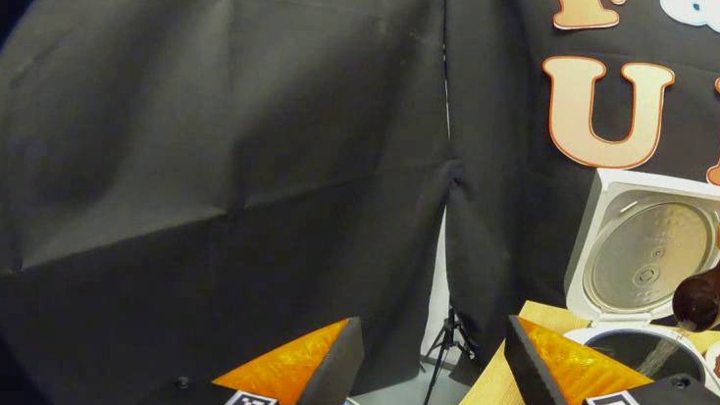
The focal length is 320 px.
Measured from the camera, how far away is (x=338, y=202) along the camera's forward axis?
0.637m

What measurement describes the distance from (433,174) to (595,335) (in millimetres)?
653

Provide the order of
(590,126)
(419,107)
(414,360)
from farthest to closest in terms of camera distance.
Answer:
(414,360)
(419,107)
(590,126)

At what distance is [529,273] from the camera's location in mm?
837

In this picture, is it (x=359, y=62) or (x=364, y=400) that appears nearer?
(x=359, y=62)

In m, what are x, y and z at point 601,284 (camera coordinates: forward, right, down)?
(0.323, 0.325, 0.135)

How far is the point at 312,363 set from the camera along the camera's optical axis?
0.109m

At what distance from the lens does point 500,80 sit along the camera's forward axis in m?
0.769

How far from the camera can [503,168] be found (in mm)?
829

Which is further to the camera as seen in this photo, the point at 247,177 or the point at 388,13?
the point at 388,13

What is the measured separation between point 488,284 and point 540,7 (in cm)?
101.6

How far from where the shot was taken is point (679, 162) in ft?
1.400

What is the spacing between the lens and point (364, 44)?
23.84 inches

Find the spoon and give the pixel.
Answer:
(711, 288)

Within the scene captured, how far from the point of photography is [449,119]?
0.893 m

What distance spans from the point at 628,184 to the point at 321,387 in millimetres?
358

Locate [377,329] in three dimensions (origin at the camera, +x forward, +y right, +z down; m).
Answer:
(0.847, 0.034, 0.421)

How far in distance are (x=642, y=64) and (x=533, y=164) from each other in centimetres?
45.0
